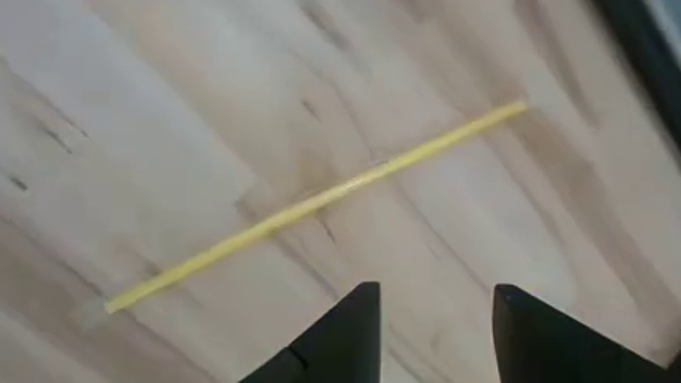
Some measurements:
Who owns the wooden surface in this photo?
The photo can't show who owns the wooden surface.
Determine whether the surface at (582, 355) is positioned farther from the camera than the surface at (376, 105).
no
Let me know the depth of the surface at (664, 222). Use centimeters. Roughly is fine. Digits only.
36
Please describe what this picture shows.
A thin yellow strip or stick lies diagonally on a light wood-grain surface, with two dark gripper fingers at the bottom edge and a dark object in the upper right corner.
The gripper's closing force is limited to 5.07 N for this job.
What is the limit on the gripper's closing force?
5.07 N
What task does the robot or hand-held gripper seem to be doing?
Possibly reaching for a thin item
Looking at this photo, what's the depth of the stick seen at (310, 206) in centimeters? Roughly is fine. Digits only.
29
